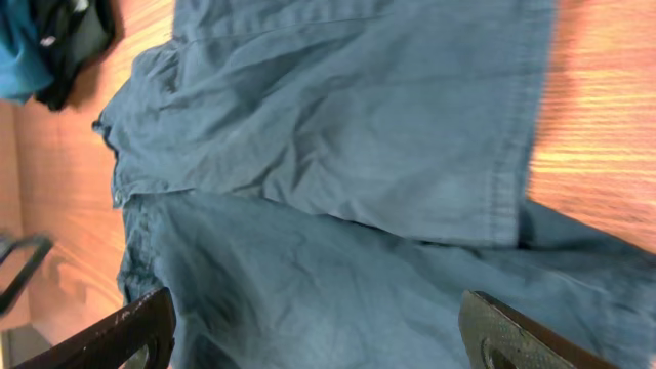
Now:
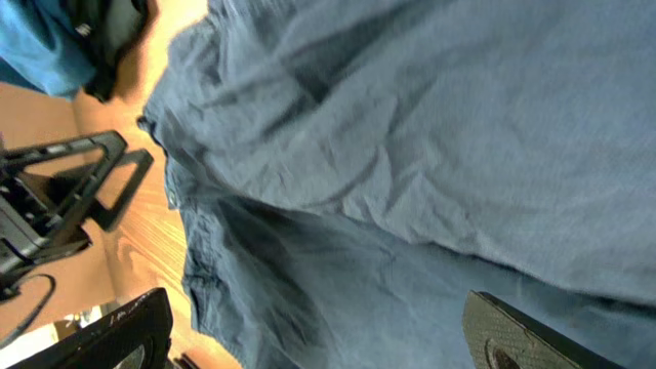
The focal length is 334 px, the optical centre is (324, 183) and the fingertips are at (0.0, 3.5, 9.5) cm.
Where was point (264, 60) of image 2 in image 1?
[212, 76]
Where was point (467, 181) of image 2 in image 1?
[345, 164]
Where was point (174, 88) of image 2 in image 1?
[135, 95]
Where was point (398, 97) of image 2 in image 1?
[301, 107]
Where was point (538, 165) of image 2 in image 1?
[385, 153]
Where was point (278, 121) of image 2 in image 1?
[219, 123]
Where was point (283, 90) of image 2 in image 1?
[225, 99]
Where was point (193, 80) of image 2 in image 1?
[153, 88]
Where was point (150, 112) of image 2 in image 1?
[106, 117]
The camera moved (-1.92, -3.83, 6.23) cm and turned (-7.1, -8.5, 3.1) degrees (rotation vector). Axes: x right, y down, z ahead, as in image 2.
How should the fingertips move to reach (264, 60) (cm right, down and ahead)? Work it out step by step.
In image 1: (212, 76)
Lens distortion: small
With the camera's turn undone = (212, 76) rotated by (7.1, 8.5, -3.1) degrees = (254, 39)
Disparity in y = 39 - 60 = -21 px
Pixels from centre = 39 - 183 = -144 px
Depth = (focal length * move down - pixels from centre * move ahead) / disparity = (334 * (-3.83) - (-144) * 6.23) / (-21) = (-1279.22 - (-897.12)) / (-21) = -382.1 / (-21) = 18.2 cm
Right of the camera = (x - centre x) * depth / focal length = (264 - 324) * 18.2 / 334 = -3.3 cm
Down from the camera = (y - centre y) * depth / focal length = (60 - 183) * 18.2 / 334 = -6.7 cm
From the fingertips = (right, down, depth) - fingertips = (-3.3, -6.7, 18.2) - (0.0, 3.5, 9.5) = (-3.3, -10.2, 8.7) cm
Would closing now pinch that exact spot? no
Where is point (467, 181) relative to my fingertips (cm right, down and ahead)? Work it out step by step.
In image 1: (345, 164)
Lens distortion: small
With the camera's turn undone = (345, 164) rotated by (7.1, 8.5, -3.1) degrees = (394, 119)
Disparity in x = 394 - 467 = -73 px
Pixels from centre = 394 - 324 = 70 px
Depth = (focal length * move right - pixels from centre * move ahead) / disparity = (334 * (-1.92) - 70 * 6.23) / (-73) = (-641.28 - 436.1) / (-73) = -1077.38 / (-73) = 14.8 cm
Right of the camera = (x - centre x) * depth / focal length = (467 - 324) * 14.8 / 334 = 6.3 cm
Down from the camera = (y - centre y) * depth / focal length = (181 - 183) * 14.8 / 334 = -0.1 cm
From the fingertips = (right, down, depth) - fingertips = (6.3, -0.1, 14.8) - (0.0, 3.5, 9.5) = (6.3, -3.6, 5.3) cm
Would closing now pinch that exact spot? no
